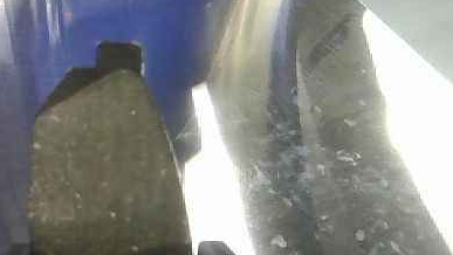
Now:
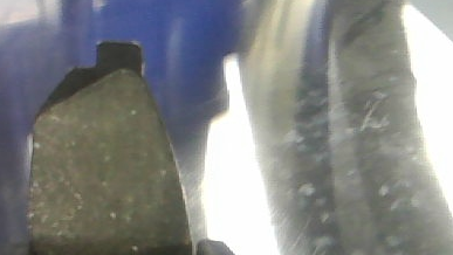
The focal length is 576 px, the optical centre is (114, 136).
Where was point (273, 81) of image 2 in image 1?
[239, 112]
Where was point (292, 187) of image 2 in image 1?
[265, 235]
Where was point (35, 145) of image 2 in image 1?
moved
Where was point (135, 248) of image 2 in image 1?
moved
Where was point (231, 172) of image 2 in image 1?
[199, 222]
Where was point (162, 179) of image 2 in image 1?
moved
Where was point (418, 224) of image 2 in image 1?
out of view
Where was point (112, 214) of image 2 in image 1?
moved
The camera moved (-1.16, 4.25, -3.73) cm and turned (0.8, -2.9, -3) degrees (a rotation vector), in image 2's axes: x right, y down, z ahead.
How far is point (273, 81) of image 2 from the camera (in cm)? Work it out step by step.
Match in image 1: (239, 112)
Lens distortion: small
With the camera's turn undone = (239, 112) rotated by (-0.8, 2.9, 3) degrees = (271, 127)
Disparity in y = 127 - 81 = 46 px
Pixels from centre = 127 - 136 = -9 px
Depth = (focal length * move down - pixels from centre * move ahead) / disparity = (576 * 4.25 - (-9) * (-3.73)) / 46 = (2448 - 33.57) / 46 = 2414.43 / 46 = 52.5 cm
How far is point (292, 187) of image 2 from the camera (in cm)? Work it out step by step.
Match in image 1: (265, 235)
Lens distortion: small
With the camera's turn undone = (265, 235) rotated by (-0.8, 2.9, 3) degrees = (291, 253)
Disparity in y = 253 - 187 = 66 px
Pixels from centre = 253 - 136 = 117 px
Depth = (focal length * move down - pixels from centre * move ahead) / disparity = (576 * 4.25 - 117 * (-3.73)) / 66 = (2448 - (-436.41)) / 66 = 2884.41 / 66 = 43.7 cm
